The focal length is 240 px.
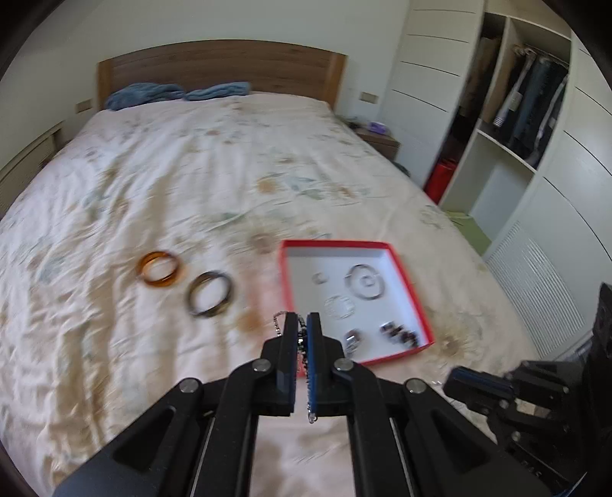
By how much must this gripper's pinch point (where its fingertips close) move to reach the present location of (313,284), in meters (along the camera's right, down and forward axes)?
(0.016, 0.008, 0.235)

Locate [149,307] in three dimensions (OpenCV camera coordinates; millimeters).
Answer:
(-224, 74, 284)

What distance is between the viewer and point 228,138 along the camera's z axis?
0.738 m

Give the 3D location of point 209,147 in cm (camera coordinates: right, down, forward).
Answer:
(-30.6, -35.8, 66.5)

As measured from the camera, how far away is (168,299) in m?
0.304

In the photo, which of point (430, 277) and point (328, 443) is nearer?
point (328, 443)

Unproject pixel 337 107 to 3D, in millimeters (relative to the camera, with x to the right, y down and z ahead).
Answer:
(289, -1253, 1658)

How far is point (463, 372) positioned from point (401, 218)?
18.48 inches

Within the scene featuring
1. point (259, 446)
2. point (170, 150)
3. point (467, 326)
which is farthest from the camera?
point (170, 150)

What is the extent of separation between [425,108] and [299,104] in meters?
0.937

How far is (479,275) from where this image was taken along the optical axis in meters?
0.444

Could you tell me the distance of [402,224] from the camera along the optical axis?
0.518 meters

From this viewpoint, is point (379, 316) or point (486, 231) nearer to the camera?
point (379, 316)

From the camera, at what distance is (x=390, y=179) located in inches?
28.25

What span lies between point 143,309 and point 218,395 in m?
0.299

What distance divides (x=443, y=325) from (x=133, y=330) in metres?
0.496

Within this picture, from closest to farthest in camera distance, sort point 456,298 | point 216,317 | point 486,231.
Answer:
point 216,317 < point 456,298 < point 486,231

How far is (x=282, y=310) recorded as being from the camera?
1.089ft

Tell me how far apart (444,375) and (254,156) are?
720 millimetres

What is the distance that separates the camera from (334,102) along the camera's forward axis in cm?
154.6

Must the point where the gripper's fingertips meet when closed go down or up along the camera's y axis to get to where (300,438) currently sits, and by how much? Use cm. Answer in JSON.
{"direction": "down", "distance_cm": 17.3}

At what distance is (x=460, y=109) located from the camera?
104.5 centimetres

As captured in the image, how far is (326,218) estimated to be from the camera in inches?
19.10

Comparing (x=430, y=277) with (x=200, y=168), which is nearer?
(x=430, y=277)

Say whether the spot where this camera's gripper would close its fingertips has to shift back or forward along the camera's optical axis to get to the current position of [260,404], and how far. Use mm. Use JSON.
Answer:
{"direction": "back", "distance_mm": 65}

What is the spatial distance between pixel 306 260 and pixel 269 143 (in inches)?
22.37

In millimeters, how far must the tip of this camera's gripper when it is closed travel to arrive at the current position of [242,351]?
186
